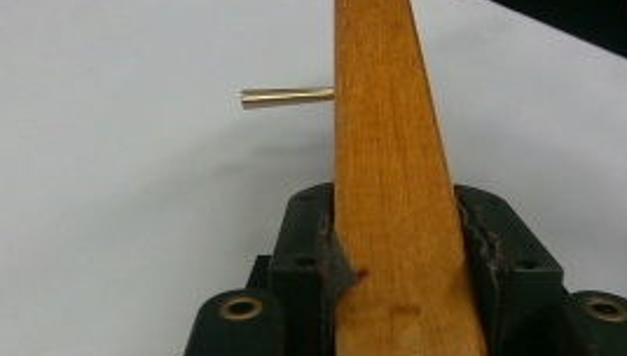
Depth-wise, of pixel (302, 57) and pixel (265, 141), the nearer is pixel (265, 141).
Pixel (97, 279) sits 214 millimetres from the camera.
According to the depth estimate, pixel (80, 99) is 300 millimetres from the camera.
